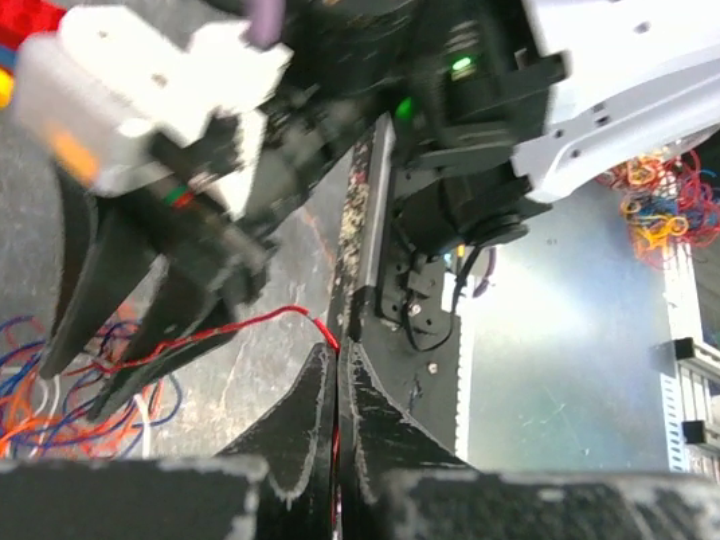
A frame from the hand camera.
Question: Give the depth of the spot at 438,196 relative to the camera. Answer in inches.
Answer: about 20.0in

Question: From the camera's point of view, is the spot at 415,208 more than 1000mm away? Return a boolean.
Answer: false

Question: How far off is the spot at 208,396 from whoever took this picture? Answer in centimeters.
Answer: about 39.9cm

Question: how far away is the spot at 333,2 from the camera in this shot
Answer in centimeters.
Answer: about 18.2cm

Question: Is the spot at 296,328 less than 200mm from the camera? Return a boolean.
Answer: false

